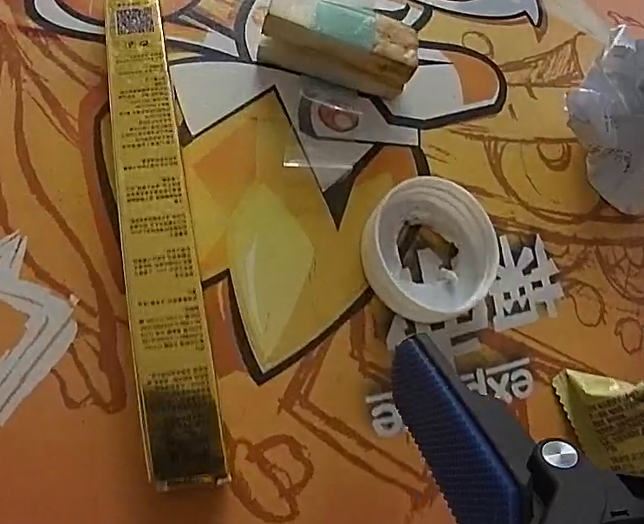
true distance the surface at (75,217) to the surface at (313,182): 6.7 cm.
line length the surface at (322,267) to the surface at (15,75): 11.1 cm.
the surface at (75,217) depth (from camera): 13.0 cm.
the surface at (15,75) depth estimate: 13.7 cm.
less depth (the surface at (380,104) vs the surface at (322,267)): The surface at (322,267).
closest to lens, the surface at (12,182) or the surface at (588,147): The surface at (12,182).
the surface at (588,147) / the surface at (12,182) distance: 18.6 cm.
